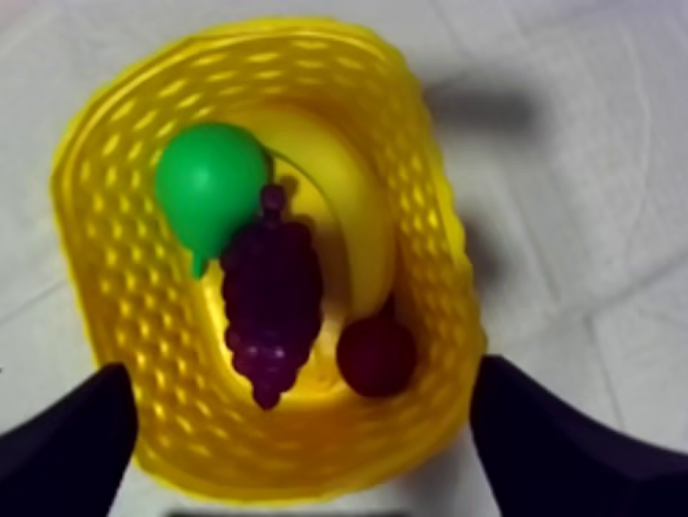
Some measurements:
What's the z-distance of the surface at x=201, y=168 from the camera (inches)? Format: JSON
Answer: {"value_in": 10.5}
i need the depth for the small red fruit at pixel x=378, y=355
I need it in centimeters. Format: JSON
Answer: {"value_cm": 28.4}
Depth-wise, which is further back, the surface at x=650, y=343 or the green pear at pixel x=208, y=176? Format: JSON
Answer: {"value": "surface at x=650, y=343"}
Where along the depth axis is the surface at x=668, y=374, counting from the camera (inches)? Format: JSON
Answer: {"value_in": 12.1}
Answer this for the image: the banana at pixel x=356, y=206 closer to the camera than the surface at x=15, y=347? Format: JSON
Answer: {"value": true}
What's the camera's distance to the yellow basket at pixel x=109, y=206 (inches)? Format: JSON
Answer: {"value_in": 10.0}
